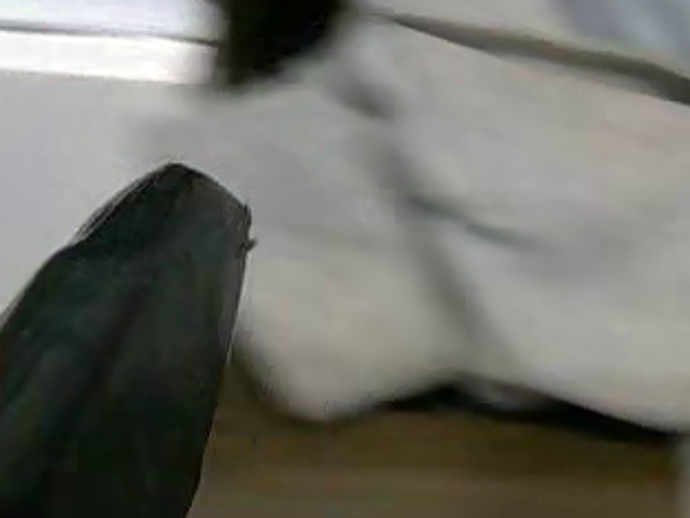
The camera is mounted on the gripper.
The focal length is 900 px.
In terms of distance to the camera, between the point at column 115, row 461 and the point at column 60, row 109 the larger belongs to the point at column 60, row 109.
Of the point at column 561, row 38 and the point at column 305, row 358, the more distant from the viewpoint is the point at column 561, row 38.
The image puts the point at column 647, row 333 at a depth of 7.2 inches.
From the viewpoint of this photo, the point at column 677, row 159 is 7.8 inches away.
Judging by eye, the point at column 437, row 65 is 7.6 inches from the camera.
A string stretched from the point at column 305, row 358 to the point at column 561, row 38 would measure 4.1 inches.
Measured point to point, the point at column 677, row 159 and the point at column 647, row 333 are 1.8 inches apart.
